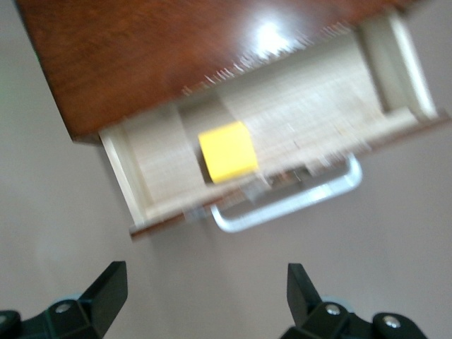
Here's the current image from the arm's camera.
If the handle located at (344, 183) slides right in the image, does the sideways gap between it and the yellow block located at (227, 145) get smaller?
No
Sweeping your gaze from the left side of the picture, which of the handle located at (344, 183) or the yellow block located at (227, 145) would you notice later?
The handle
